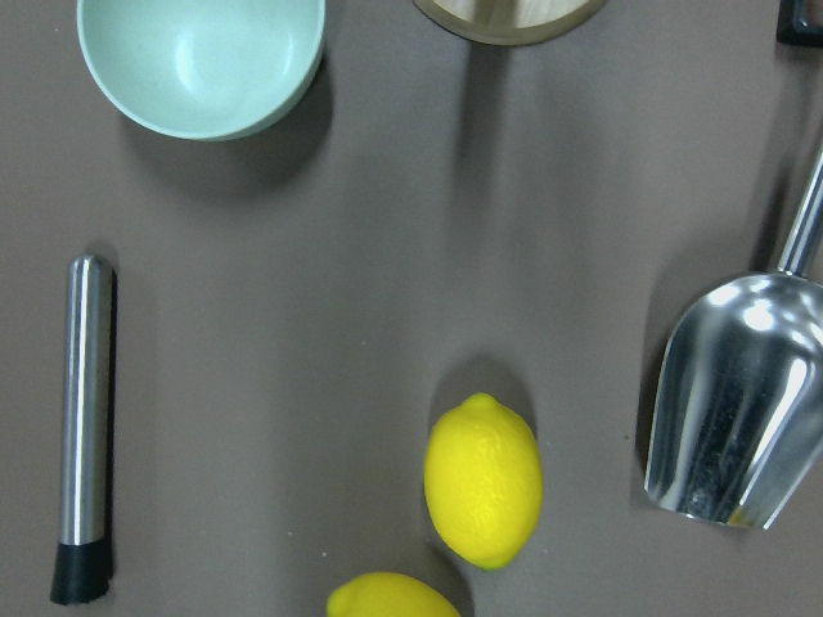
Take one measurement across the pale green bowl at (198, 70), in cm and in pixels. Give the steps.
True span ≈ 12.0 cm
Opposite edges: (90, 70), (315, 70)
Apparent span = 315 − 90 = 225 px
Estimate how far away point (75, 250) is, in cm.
37.7
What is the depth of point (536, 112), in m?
0.354
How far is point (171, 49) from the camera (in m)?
0.361
